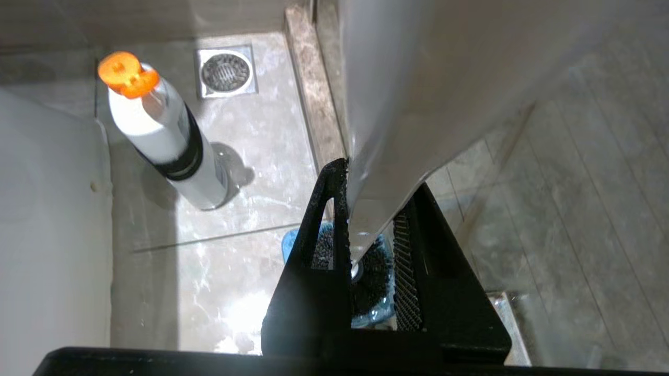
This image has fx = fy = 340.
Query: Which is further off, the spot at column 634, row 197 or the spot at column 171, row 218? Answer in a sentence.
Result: My answer is the spot at column 634, row 197.
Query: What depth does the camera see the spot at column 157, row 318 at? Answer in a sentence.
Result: I'd say 43.8 cm.
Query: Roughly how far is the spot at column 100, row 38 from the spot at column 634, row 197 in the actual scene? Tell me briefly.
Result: Best guess: 92.6 cm.
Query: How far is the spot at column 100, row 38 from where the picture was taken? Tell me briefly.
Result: 54.4 cm.
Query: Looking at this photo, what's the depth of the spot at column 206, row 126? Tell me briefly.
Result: 54.1 cm.
